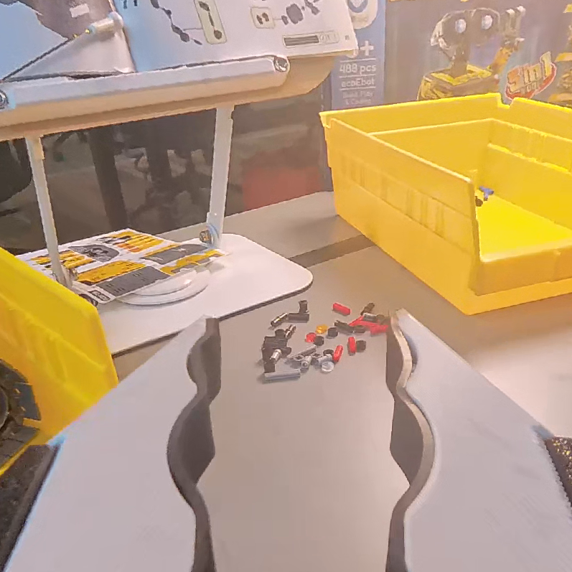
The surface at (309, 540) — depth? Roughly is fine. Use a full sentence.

From where the picture was taken, the surface at (309, 540) is about 10 inches away.

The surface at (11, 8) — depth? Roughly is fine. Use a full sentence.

From where the picture was taken, the surface at (11, 8) is about 14 inches away.

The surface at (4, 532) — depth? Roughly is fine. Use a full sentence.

From where the picture was taken, the surface at (4, 532) is about 3 inches away.

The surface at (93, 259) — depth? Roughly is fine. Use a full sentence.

From where the picture was taken, the surface at (93, 259) is about 23 inches away.

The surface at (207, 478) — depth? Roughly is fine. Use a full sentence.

From where the picture was taken, the surface at (207, 478) is about 11 inches away.

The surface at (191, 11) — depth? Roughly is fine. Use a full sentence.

From where the picture was taken, the surface at (191, 11) is about 17 inches away.

